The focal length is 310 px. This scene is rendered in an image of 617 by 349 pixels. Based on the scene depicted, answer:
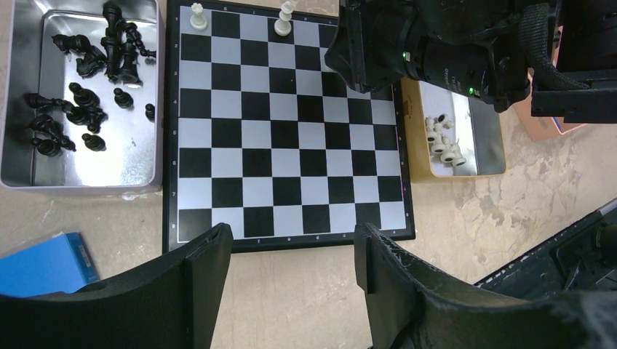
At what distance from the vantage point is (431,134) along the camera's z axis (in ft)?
1.325

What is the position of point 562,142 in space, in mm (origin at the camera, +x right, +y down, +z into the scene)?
(398, -57, 495)

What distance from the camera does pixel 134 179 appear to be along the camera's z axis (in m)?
0.314

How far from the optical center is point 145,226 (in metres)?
0.313

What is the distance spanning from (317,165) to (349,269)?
12.7 centimetres

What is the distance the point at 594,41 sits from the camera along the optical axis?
16.3 cm

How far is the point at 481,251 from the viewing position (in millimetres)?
421

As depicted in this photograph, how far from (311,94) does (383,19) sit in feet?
0.448

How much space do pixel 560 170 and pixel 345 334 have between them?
1.378ft

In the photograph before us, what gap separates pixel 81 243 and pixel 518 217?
538 mm

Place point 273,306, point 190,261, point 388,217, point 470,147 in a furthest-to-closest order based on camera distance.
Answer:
point 470,147
point 388,217
point 273,306
point 190,261

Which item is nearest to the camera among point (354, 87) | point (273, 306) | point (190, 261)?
point (190, 261)

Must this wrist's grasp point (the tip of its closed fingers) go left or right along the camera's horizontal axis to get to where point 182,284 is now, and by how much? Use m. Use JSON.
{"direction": "left", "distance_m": 0.030}

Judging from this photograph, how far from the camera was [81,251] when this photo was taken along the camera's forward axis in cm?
28.6

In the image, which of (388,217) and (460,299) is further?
(388,217)

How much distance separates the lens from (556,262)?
44.7 cm

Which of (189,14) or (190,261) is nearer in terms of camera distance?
(190,261)

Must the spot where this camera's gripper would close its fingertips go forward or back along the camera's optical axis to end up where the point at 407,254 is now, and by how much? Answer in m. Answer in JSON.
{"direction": "back", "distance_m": 0.043}

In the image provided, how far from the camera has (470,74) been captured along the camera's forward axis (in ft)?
0.662

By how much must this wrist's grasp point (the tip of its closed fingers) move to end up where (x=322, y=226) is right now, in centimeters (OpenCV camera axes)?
(1.8, 2.9, 19.9)

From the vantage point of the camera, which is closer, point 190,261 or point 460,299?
point 460,299

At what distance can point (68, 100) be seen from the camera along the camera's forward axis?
0.944 ft

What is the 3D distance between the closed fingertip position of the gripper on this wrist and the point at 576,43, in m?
0.184

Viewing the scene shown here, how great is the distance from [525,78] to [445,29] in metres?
0.069

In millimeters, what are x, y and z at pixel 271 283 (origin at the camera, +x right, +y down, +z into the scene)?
(-45, 115, 339)

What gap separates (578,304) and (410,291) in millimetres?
45

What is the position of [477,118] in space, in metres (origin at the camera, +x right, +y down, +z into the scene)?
(0.231, -0.083, 0.437)
